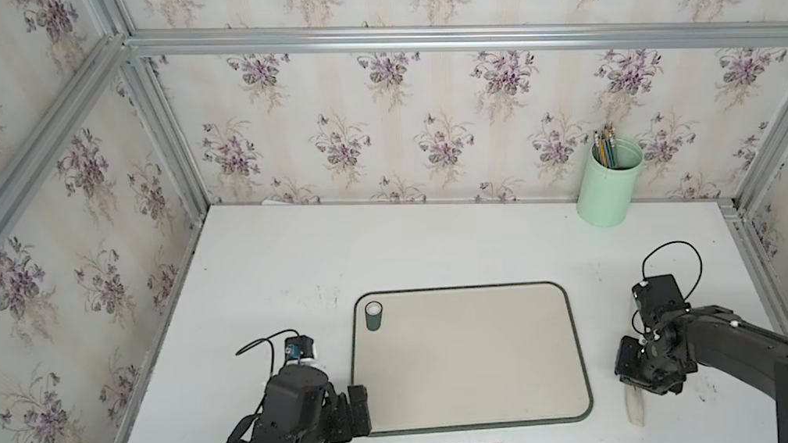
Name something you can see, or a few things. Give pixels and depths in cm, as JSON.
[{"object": "green pencil cup", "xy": [605, 197], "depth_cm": 114.4}, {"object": "pencils in cup", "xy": [604, 148], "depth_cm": 110.9}]
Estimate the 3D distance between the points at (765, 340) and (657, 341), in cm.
15.5
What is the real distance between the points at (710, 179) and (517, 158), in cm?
43.3
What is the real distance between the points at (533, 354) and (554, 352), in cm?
3.9
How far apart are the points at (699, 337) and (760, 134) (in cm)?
67.5
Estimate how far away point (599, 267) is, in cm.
112.9
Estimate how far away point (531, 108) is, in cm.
111.0
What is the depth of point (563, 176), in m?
1.23
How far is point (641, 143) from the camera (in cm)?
117.5
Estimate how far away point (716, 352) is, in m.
0.65
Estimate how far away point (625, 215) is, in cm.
121.9
